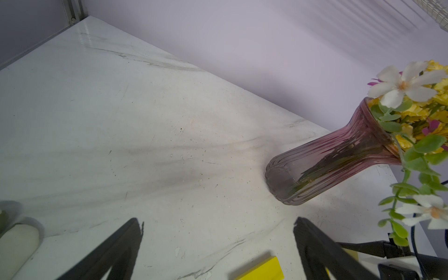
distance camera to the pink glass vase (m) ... 0.308
